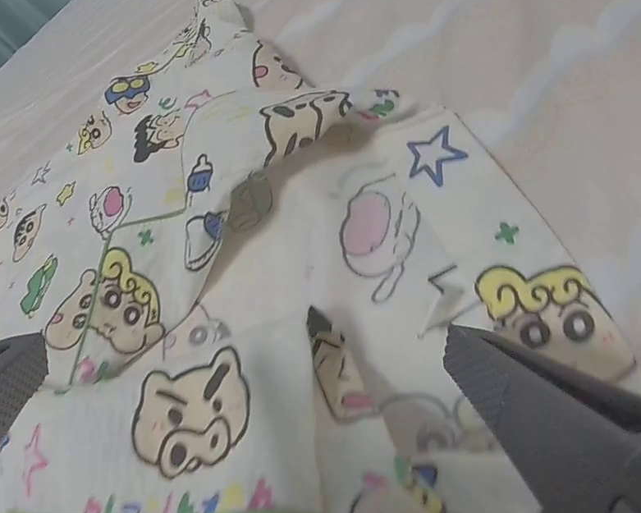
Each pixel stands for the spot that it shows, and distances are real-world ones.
### Can you estimate how far the point at (245,349) is from the point at (496,327)? No need to be exact. Write numbers in words.
Eight centimetres.

### Q: distance between the point at (295,186) and the point at (10,77)? No need to be exact. Write numbers in words.
One hundred twelve centimetres.

### Tell me how far into the scene the point at (11,21) sits, measured from the camera. No need to be exact. Write numbers in words.
One hundred fourteen centimetres.

